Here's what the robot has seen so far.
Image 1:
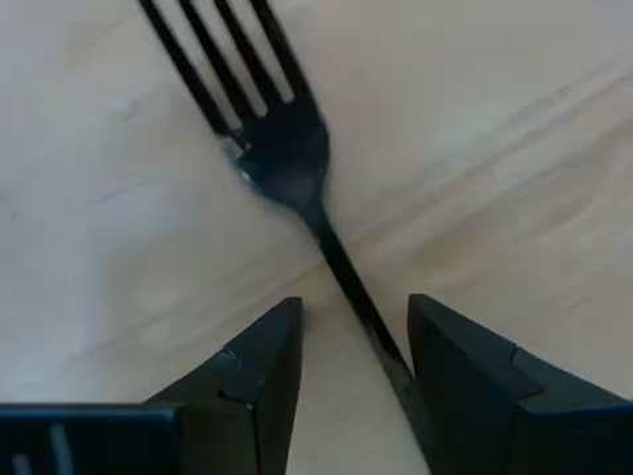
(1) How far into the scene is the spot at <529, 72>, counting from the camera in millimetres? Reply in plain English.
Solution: Around 102 mm.
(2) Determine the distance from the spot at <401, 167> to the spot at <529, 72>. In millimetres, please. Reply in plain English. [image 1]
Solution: I'd say 38 mm.
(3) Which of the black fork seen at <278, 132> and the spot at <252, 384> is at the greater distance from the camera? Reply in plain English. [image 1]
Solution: The black fork seen at <278, 132>, by depth.
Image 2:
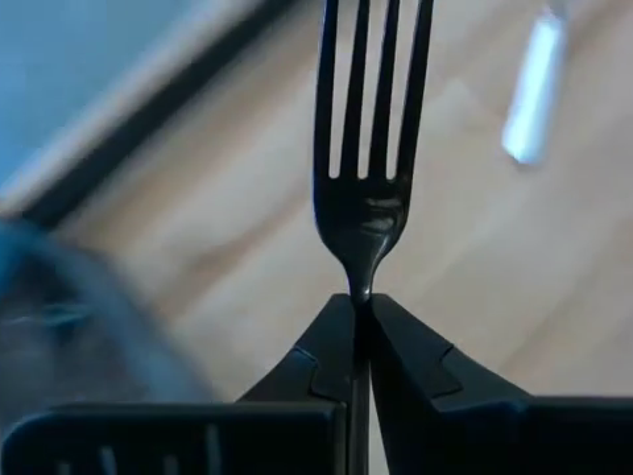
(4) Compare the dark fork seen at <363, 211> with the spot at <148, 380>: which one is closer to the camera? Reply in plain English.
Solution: Pretty sure it's the dark fork seen at <363, 211>.
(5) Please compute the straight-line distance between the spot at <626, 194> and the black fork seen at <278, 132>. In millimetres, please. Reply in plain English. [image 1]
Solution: Estimated: 89 mm.
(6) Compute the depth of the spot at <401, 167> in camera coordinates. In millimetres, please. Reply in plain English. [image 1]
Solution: That's 104 mm.
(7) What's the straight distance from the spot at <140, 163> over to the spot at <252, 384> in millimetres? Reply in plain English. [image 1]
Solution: Around 65 mm, point to point.
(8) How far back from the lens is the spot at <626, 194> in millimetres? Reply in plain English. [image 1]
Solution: Estimated at 107 mm.
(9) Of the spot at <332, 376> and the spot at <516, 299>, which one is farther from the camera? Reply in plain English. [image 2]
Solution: The spot at <516, 299>.
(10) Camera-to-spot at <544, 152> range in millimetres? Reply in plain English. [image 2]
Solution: It's roughly 262 mm from the lens.
